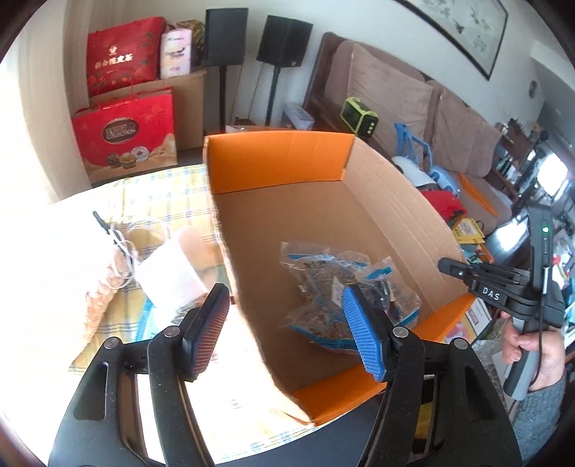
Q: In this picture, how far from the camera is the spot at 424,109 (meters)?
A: 0.874 m
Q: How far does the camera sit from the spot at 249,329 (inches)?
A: 4.6 in
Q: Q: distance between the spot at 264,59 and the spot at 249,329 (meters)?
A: 0.957 m
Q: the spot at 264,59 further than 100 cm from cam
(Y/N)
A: N
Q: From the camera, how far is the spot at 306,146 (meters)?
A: 0.313 m
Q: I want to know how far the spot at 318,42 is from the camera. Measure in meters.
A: 0.781 m
